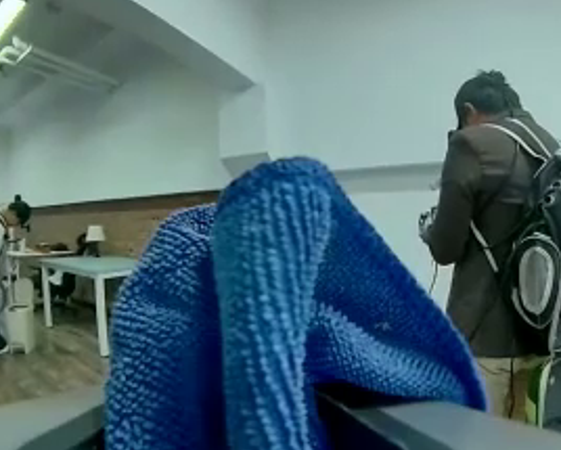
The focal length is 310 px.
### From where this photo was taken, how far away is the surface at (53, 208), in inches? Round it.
162 inches

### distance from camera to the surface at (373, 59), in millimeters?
1946 millimeters

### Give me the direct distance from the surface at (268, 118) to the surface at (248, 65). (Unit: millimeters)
394 millimeters

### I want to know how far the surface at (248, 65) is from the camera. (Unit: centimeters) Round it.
204 centimeters

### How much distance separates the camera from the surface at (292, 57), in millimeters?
2199 millimeters

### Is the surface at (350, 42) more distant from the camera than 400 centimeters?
no

